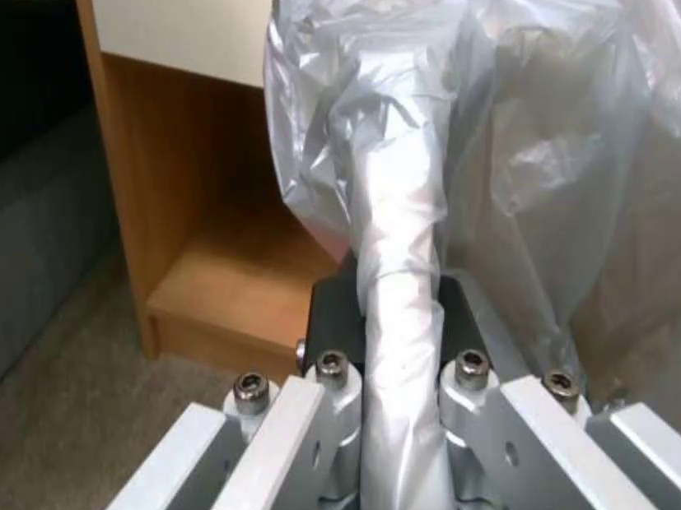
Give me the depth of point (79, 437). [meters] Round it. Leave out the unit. 0.44
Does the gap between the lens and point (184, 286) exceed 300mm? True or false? true
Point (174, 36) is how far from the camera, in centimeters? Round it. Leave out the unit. 31
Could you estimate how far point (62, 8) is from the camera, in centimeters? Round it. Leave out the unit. 41
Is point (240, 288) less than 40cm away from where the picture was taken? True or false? false
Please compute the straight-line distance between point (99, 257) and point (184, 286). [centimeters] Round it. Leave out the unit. 18
